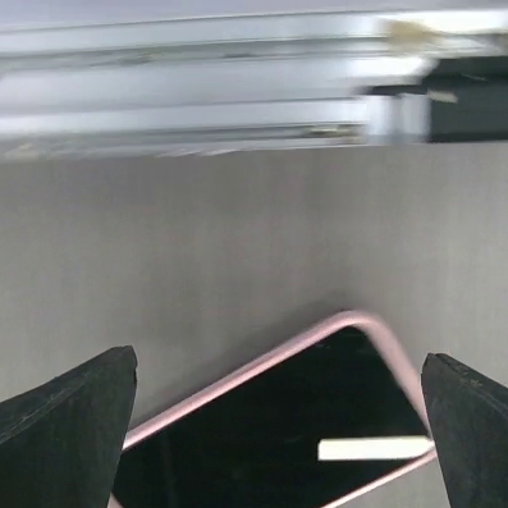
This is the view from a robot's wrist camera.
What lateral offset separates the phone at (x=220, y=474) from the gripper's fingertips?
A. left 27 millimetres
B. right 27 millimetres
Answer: A
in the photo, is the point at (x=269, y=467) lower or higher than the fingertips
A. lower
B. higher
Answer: A
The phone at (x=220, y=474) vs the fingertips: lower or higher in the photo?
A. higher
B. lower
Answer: B
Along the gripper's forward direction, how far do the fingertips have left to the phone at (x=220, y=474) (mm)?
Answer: 5 millimetres
